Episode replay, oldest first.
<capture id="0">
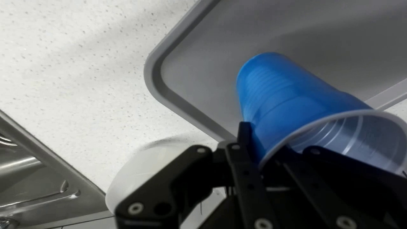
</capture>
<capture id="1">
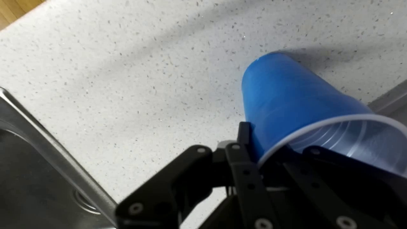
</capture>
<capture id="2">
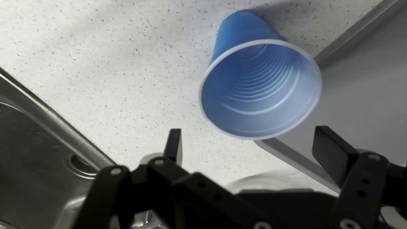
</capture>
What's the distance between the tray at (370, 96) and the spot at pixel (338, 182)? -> 245 mm.
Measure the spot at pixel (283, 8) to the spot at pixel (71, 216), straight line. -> 768 mm.
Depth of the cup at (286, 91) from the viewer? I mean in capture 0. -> 136 mm.
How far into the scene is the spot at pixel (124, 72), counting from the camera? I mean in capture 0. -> 318 mm.
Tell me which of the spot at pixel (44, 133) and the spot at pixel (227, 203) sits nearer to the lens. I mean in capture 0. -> The spot at pixel (227, 203).
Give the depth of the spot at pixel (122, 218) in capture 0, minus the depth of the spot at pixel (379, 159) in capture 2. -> -35 mm.
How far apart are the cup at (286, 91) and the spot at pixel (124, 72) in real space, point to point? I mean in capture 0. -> 244 mm.
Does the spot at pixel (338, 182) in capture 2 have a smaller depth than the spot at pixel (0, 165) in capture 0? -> Yes.
